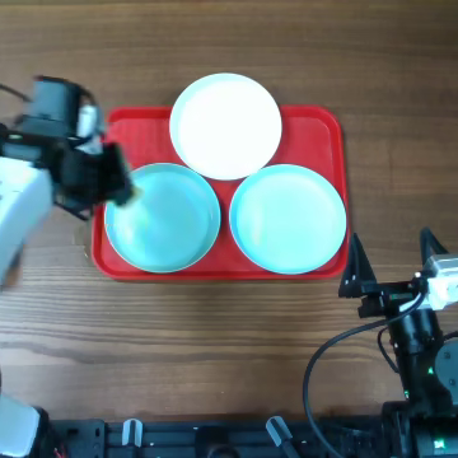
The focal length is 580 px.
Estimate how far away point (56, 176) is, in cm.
59.6
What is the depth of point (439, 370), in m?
0.585
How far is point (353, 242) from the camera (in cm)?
72.7
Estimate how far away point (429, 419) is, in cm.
65.1
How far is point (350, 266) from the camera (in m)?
0.730
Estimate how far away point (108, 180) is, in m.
0.746
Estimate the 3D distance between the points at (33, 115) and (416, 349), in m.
0.507
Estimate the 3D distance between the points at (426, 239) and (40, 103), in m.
0.504
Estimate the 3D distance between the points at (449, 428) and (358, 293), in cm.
17.4
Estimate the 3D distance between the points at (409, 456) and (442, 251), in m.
0.247
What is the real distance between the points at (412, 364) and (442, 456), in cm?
9.9
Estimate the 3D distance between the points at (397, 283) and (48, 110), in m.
0.445
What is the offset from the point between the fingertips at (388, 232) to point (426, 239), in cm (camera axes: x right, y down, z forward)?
4.9, 1.0, 0.1
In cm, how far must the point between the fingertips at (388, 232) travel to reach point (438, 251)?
6.3
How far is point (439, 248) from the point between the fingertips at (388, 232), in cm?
6.3
